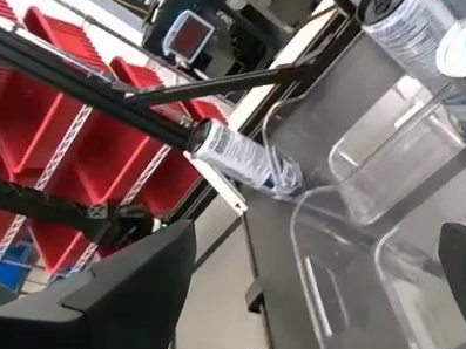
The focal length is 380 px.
Q: If image x increased to the left instead, would the x of the silver can at (405, 18) minus the x of the white can at (223, 148) be positive or negative?
A: negative
B: positive
A: A
Q: Sweeping the white can at (223, 148) closer to the silver can at (405, 18): fingers go on which side of the white can at (223, 148), right or left, in the camera view?
A: left
B: right
A: A
Q: First claim: the silver can at (405, 18) is not nearer the camera than the white can at (223, 148). Second claim: the white can at (223, 148) is not nearer the camera than the silver can at (405, 18). Which is accurate, the first claim or the second claim?
A: the second claim
B: the first claim
A: A
Q: Compared with the white can at (223, 148), does the silver can at (405, 18) have more room between it and the photo's bottom edge?
A: no
B: yes
A: B
